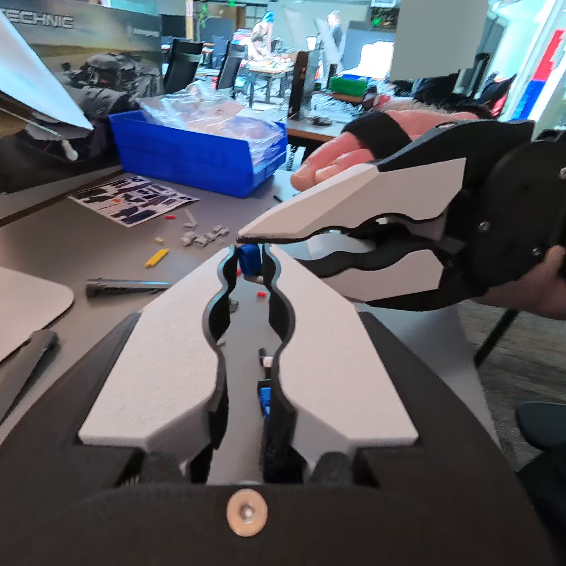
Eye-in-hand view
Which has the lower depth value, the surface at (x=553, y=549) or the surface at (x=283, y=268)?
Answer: surface at (x=283, y=268)
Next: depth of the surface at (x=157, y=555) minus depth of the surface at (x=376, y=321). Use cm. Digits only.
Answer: -5.1
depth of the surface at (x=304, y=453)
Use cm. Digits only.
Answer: 7.5
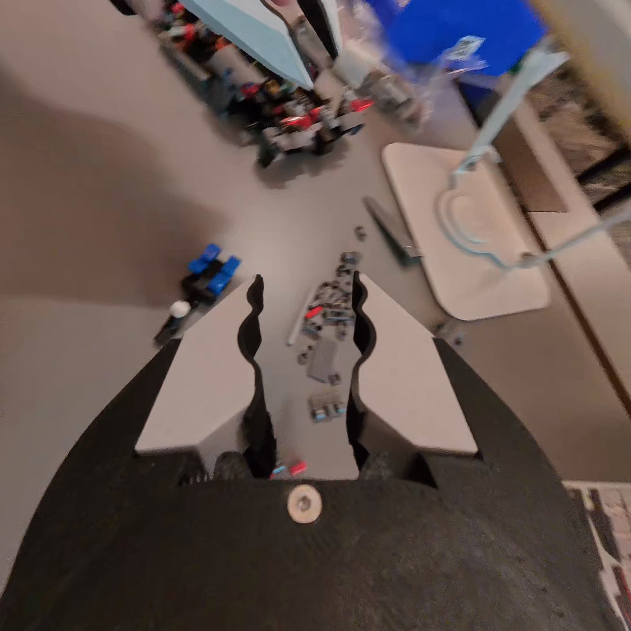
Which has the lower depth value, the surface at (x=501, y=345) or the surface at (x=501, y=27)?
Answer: surface at (x=501, y=345)
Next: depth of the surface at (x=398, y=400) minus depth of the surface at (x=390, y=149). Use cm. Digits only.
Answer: -26.3
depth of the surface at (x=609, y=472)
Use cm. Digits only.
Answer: 28.6
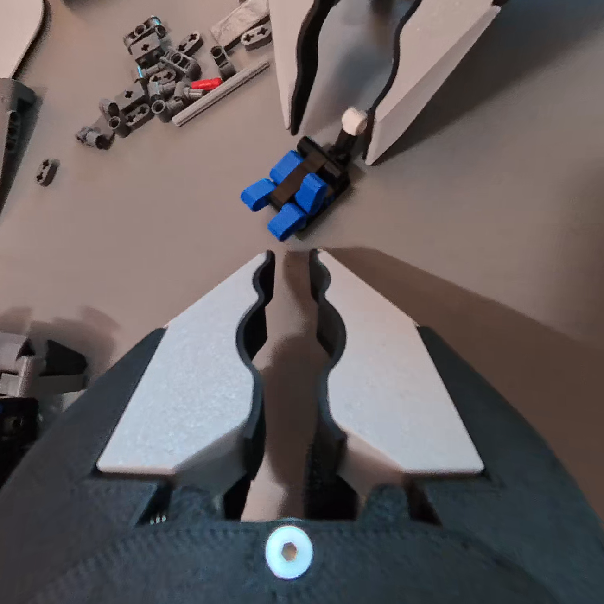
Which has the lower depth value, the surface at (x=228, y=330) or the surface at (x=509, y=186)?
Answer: surface at (x=228, y=330)
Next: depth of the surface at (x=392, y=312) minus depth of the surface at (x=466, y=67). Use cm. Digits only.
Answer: -5.7
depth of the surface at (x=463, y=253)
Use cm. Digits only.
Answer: 14.6
